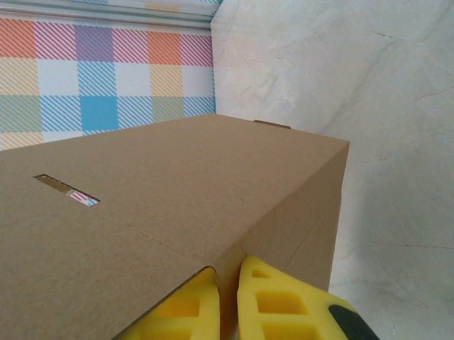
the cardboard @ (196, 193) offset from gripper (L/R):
Left by 1.3 cm
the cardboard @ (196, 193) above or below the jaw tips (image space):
Above
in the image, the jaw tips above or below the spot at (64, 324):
Above
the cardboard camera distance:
11.3 cm
